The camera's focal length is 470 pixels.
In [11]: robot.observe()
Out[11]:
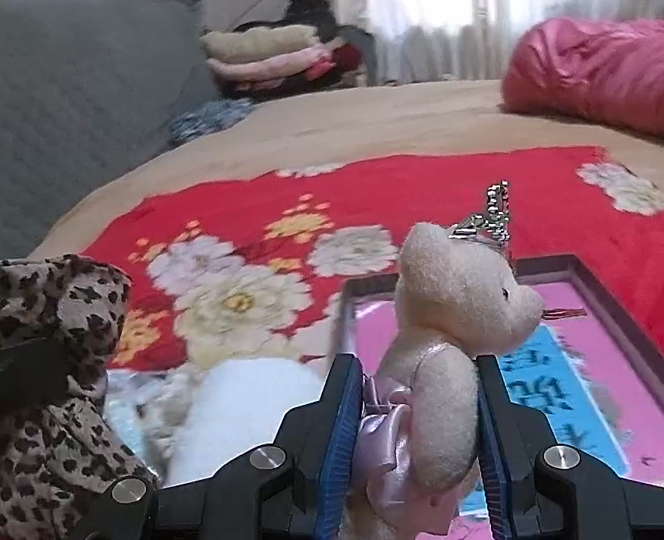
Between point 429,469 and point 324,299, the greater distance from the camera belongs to point 324,299.
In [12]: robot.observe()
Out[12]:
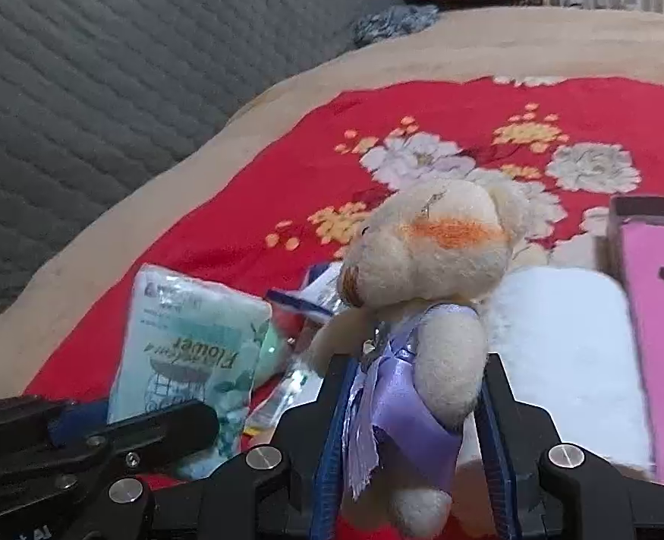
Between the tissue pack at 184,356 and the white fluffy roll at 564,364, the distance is 15.3 cm.
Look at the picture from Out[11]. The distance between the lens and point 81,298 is 14.7 cm.
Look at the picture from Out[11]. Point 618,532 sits 5.4 cm from the camera.
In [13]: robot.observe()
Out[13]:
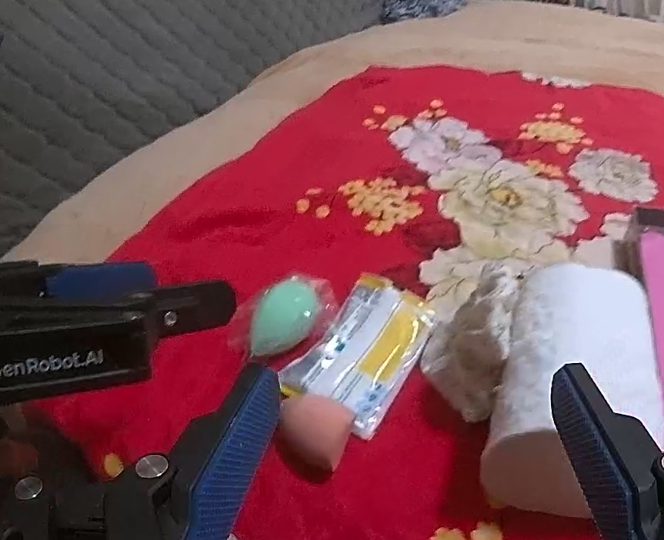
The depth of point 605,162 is 48.0 cm.
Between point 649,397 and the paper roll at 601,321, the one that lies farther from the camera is the paper roll at 601,321.
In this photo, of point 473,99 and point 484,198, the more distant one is point 473,99.
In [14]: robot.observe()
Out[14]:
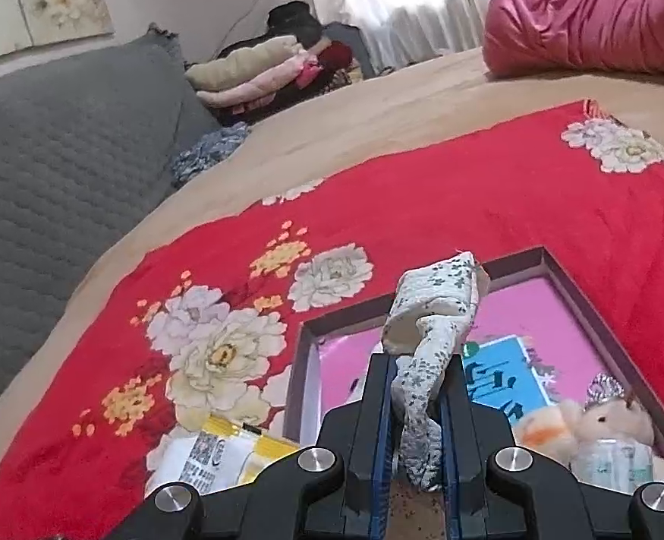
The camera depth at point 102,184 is 120.2 cm.
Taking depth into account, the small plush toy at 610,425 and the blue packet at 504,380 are 11.2 cm apart.
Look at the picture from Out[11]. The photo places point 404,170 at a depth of 74.8 cm.
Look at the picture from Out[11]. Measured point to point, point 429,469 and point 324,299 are 37.5 cm apart.
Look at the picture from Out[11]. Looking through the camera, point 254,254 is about 60.1 cm away.
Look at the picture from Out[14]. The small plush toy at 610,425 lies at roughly 19.4 cm from the camera.
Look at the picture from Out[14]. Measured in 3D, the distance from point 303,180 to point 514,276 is 57.9 cm.
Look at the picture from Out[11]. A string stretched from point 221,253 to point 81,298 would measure 48.1 cm.
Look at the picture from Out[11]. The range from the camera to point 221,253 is 62.3 cm.
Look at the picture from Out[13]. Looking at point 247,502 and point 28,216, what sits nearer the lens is point 247,502.
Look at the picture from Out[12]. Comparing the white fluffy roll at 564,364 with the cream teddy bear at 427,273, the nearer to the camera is the cream teddy bear.
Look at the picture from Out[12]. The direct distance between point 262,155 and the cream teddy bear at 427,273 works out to 57.8 cm.
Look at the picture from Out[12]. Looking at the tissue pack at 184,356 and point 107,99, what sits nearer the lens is the tissue pack at 184,356.
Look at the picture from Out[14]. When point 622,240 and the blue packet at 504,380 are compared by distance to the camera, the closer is the blue packet at 504,380.
